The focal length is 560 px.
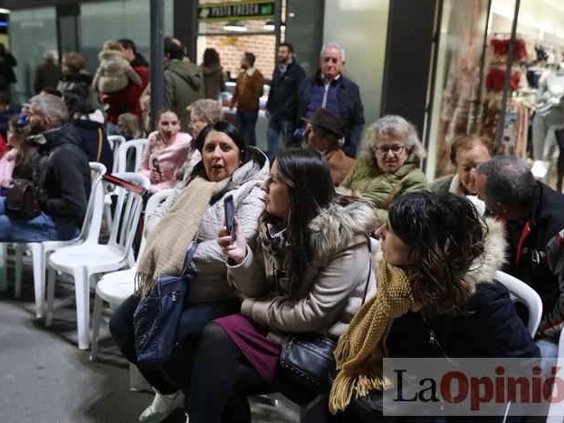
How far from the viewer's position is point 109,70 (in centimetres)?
515

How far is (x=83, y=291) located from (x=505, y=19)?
421 cm

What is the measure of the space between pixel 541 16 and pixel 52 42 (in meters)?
9.05

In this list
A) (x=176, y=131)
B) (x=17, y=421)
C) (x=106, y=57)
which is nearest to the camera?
(x=17, y=421)

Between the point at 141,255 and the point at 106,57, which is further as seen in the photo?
the point at 106,57

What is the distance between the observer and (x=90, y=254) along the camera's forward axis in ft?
9.31

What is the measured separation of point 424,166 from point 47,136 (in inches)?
140

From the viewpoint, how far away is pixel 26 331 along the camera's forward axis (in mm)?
2915

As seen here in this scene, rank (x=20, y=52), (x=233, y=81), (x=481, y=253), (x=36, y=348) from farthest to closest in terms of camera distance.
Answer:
(x=20, y=52) > (x=233, y=81) > (x=36, y=348) > (x=481, y=253)

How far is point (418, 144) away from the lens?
8.82 feet

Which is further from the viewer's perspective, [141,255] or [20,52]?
[20,52]

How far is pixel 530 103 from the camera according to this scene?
4970 mm

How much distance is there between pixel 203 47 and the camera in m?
7.32

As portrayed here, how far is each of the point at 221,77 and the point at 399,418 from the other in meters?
5.42

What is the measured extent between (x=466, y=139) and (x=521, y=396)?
52.4 inches

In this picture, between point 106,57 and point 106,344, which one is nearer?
point 106,344

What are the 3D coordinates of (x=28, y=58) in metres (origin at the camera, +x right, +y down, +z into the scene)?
(-5.16, -3.12, 11.50)

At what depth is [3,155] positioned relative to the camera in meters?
3.71

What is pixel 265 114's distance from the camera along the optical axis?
6003 mm

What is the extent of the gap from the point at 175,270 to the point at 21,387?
100 centimetres

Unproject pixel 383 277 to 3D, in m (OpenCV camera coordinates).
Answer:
(0.26, 0.17, 1.42)

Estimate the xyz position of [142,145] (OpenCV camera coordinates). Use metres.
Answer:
(-1.02, -0.49, 4.14)

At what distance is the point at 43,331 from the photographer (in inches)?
115
